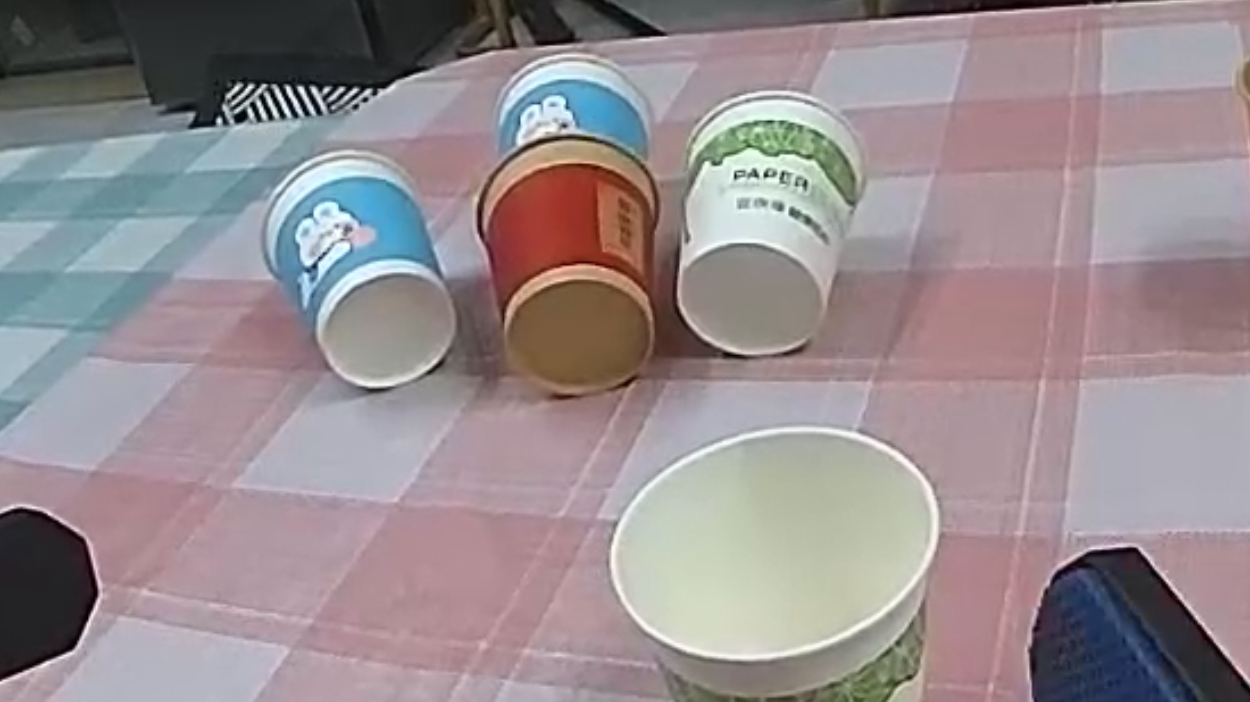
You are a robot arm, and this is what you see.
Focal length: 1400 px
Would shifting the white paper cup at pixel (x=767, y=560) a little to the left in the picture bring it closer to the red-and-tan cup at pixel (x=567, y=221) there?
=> Yes
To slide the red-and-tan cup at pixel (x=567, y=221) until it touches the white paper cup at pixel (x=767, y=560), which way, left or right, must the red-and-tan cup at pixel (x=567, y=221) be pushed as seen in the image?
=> Right
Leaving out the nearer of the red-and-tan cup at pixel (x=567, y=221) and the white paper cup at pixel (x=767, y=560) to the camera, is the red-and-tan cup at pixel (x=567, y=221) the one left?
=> Yes
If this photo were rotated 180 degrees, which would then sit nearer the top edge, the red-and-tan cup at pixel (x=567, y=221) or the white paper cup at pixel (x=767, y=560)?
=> The white paper cup
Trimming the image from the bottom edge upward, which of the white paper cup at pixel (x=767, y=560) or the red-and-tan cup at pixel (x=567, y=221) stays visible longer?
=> The red-and-tan cup
